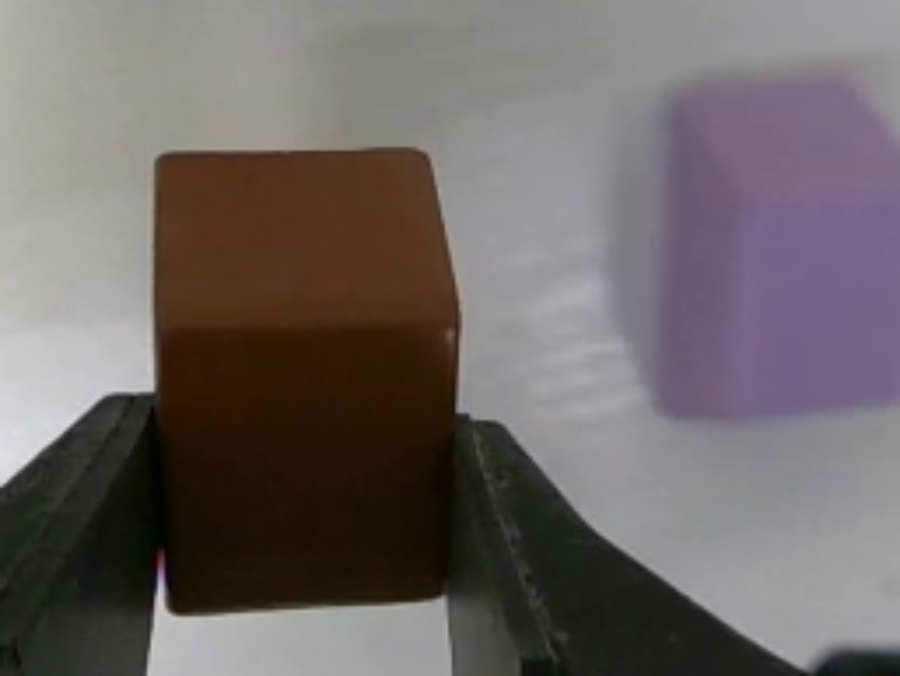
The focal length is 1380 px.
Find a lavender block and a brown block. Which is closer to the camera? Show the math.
Lavender block: at (796, 194), depth ≈ 18.7 cm
Brown block: at (306, 288), depth ≈ 13.5 cm
Depths: 13.5 < 18.7
Closer: brown block
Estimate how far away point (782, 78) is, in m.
0.206
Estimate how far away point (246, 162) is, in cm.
14.8
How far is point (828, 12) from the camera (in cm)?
20.4
